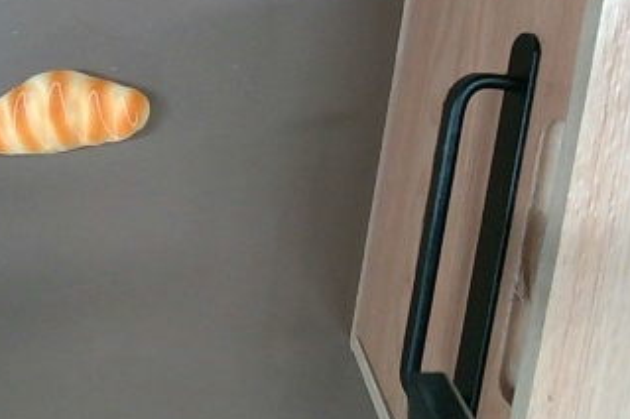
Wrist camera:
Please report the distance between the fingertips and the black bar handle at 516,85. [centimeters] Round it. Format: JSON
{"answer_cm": 24}

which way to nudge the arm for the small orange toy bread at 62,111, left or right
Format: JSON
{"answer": "left"}

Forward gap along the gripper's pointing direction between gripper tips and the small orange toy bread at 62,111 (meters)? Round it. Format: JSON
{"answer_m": 0.41}

